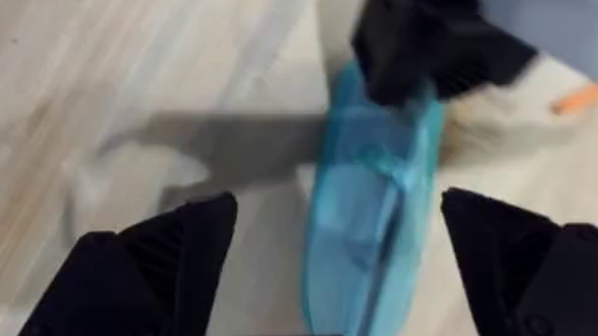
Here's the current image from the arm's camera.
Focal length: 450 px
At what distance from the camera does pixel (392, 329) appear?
11 in
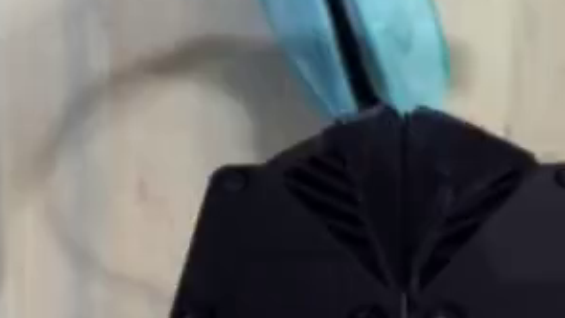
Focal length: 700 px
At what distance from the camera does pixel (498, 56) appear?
16 in
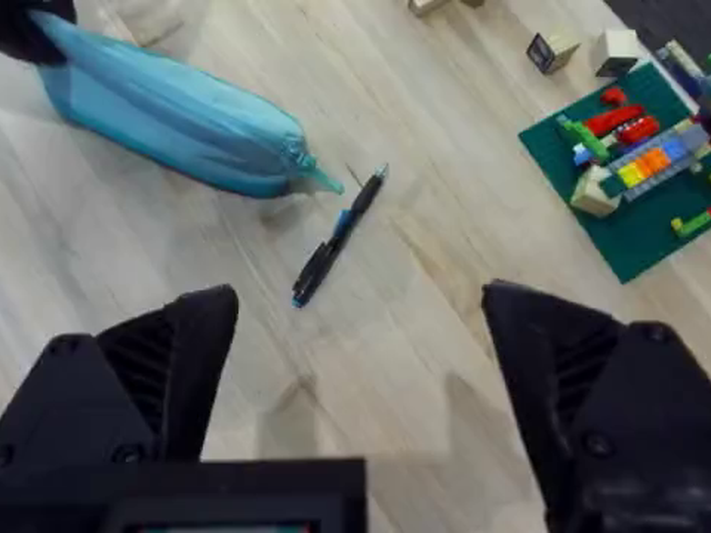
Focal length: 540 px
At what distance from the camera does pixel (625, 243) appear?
18 in
